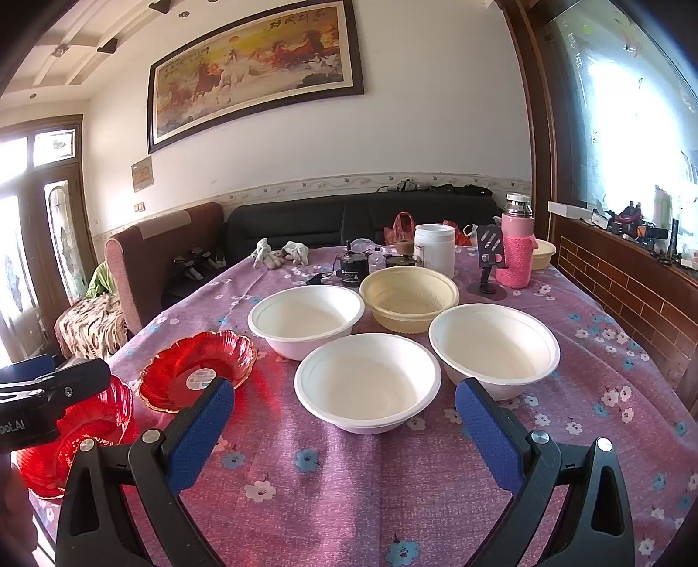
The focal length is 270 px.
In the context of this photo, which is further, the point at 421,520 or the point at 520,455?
the point at 421,520

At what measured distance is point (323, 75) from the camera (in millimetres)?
1351

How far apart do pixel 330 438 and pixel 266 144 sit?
1.969m

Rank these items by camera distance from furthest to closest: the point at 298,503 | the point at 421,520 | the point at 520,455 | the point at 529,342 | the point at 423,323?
the point at 423,323, the point at 529,342, the point at 298,503, the point at 421,520, the point at 520,455

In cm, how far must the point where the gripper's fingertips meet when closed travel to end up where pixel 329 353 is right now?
15.4

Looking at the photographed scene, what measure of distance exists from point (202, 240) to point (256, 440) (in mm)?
1718

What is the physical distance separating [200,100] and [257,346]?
2267mm

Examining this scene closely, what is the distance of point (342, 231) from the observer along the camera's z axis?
1545 millimetres

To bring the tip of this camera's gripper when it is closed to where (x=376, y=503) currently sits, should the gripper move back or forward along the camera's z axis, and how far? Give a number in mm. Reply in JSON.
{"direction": "forward", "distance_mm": 29}

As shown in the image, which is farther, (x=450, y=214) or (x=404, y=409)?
(x=450, y=214)

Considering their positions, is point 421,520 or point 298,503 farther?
point 298,503

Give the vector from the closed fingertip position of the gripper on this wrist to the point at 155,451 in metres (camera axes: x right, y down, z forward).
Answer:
(-0.057, 0.008, -0.074)

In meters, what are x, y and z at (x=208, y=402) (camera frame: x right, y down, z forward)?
(-0.050, 0.037, 0.085)

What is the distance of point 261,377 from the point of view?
30.2cm

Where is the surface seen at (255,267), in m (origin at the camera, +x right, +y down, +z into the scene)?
(-0.233, -0.089, 0.672)

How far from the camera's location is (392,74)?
1.309 m

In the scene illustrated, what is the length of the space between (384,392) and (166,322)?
41.3 centimetres

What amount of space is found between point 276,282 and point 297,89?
1663 millimetres

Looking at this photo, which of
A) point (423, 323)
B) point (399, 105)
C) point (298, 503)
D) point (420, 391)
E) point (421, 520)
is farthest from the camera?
point (399, 105)

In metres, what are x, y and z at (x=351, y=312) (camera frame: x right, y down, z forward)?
(0.010, 0.015, 0.357)

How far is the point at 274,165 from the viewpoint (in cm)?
170.1

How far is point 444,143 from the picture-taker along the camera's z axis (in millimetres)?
1495

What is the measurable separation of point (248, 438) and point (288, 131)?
1919 millimetres

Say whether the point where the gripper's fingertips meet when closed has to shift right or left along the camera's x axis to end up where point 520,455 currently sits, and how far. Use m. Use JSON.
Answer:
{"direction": "right", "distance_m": 0.050}

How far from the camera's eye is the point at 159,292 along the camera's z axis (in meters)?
1.264

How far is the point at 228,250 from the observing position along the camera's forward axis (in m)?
1.662

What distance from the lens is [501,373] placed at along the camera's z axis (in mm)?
267
